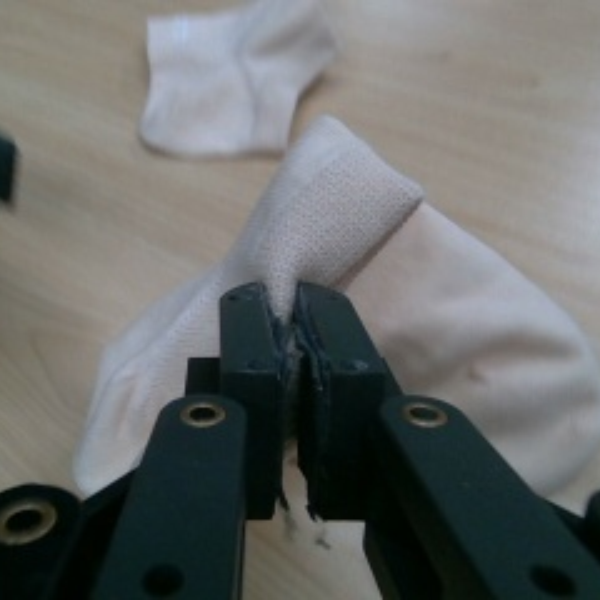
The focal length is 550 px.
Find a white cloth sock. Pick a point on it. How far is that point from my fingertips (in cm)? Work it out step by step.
Where the fingertips would meet: pixel (279, 331), depth ≈ 11.2 cm
White cloth sock: pixel (238, 56), depth ≈ 24.8 cm
Forward = object depth − fingertip depth = 24.8 − 11.2 = 13.6 cm
Right of the fingertips ≈ -0.8 cm
Down from the fingertips ≈ -11.8 cm
Distance = √(forward² + right² + down²) = √(13.6² + (-0.8)² + (-11.8)²) = 18.0 cm
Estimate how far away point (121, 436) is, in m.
0.118
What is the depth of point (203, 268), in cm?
20.0
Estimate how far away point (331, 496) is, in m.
0.075
